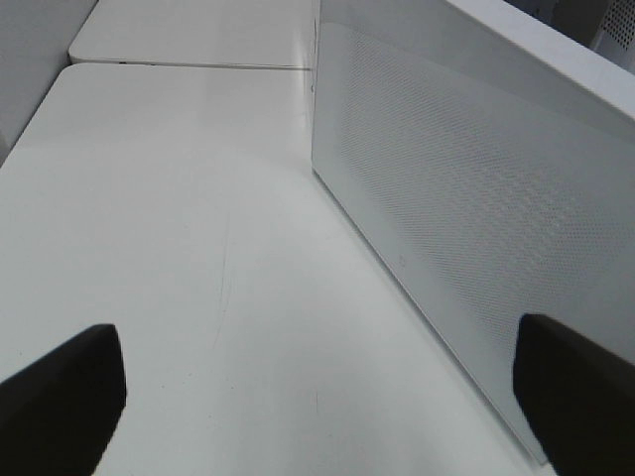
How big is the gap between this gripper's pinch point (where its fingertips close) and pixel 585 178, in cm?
17.9

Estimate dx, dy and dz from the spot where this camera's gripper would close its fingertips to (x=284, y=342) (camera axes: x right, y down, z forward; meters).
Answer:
(-0.026, 0.074, 0.289)

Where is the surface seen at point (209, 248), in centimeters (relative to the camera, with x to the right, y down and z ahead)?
(-10.2, 3.1, 47.3)

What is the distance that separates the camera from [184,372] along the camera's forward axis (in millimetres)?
389

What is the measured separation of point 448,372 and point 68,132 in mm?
491

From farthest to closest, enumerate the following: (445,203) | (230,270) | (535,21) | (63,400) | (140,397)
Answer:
1. (230,270)
2. (140,397)
3. (445,203)
4. (535,21)
5. (63,400)

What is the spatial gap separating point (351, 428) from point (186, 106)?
1.436 feet

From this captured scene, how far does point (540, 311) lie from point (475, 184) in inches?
3.32

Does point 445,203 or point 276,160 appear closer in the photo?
point 445,203

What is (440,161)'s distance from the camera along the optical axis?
332 millimetres

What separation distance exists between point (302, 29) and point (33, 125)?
0.41m

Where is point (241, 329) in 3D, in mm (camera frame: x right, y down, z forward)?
(-63, 96, 416)

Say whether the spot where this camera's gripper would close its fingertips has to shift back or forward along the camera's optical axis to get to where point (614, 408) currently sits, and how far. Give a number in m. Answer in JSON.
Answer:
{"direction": "back", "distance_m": 0.036}

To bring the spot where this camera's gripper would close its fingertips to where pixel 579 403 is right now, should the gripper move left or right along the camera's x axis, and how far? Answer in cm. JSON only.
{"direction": "right", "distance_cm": 5.1}

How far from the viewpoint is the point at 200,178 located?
1.765ft

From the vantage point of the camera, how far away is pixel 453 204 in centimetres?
33.4

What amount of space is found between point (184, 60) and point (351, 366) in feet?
1.64

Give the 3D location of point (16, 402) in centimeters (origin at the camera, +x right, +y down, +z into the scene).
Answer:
(-5.0, 3.1, 8.3)

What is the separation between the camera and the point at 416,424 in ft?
1.21

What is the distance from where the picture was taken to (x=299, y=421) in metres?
0.37

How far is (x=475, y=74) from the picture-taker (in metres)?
0.28

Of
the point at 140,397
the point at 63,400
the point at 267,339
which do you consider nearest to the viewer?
the point at 63,400

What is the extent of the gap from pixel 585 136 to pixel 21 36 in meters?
0.61

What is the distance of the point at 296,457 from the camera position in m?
0.35

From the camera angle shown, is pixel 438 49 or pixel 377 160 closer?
pixel 438 49

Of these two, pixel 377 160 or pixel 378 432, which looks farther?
pixel 377 160

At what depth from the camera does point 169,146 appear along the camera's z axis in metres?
0.57
